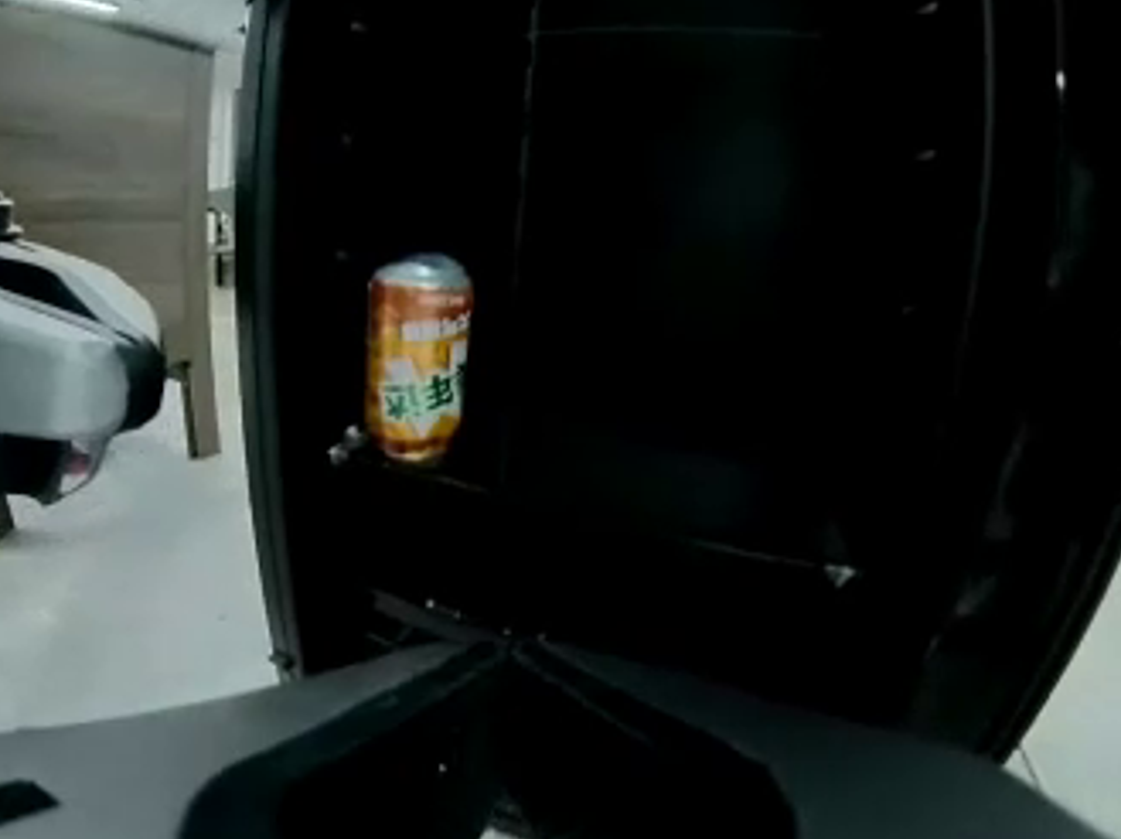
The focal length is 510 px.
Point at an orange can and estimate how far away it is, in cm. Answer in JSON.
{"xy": [417, 363], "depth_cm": 28.5}
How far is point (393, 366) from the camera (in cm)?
28.5
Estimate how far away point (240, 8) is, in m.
3.98
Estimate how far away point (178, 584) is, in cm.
52.4
